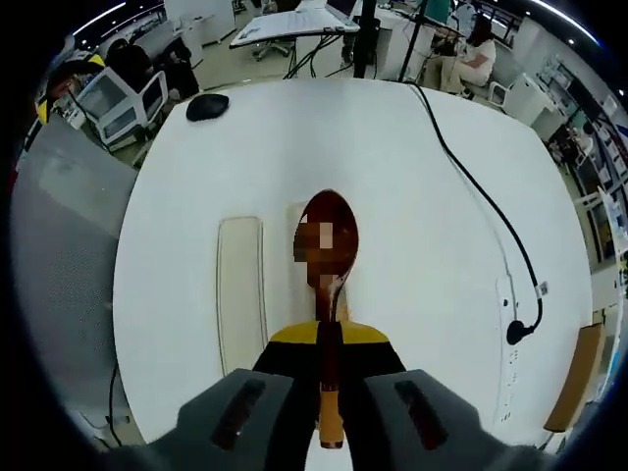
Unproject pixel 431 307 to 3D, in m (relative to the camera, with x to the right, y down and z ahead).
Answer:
(0.121, 0.088, 0.200)

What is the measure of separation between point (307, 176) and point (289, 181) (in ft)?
0.077

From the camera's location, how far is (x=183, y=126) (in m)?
0.309

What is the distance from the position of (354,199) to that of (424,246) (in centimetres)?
10.3

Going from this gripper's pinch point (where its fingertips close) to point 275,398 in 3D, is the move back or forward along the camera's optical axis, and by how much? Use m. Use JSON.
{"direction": "back", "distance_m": 0.083}

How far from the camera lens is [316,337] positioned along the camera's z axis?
88mm

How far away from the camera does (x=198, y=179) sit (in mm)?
258

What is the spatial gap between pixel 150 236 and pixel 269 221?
188mm

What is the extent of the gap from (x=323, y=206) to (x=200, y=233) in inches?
7.00

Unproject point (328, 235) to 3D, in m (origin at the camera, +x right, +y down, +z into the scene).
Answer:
(0.003, 0.004, 0.133)

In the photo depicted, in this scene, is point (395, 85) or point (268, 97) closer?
point (268, 97)

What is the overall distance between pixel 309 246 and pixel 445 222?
20.4cm

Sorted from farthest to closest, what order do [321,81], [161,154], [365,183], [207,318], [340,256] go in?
[321,81]
[161,154]
[365,183]
[207,318]
[340,256]

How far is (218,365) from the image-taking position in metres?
0.169

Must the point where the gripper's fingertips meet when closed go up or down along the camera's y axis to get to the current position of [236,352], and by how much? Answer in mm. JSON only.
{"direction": "down", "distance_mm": 75}

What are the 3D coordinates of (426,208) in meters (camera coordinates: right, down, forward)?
(0.133, -0.027, 0.248)

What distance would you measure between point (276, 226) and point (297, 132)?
15.6cm

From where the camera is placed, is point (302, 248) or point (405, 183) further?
point (405, 183)

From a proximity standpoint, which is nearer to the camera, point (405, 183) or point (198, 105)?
point (405, 183)

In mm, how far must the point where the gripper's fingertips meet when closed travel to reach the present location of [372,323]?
88

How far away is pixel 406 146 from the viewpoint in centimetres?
28.9

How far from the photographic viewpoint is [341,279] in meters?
0.127

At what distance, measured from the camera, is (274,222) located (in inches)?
9.23

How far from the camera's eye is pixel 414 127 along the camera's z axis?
0.310m

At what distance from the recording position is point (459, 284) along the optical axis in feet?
0.690

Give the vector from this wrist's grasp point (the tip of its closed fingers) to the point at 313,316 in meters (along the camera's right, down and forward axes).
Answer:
(-0.022, 0.032, 0.068)

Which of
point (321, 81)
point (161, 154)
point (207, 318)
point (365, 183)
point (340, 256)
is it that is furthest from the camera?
point (321, 81)
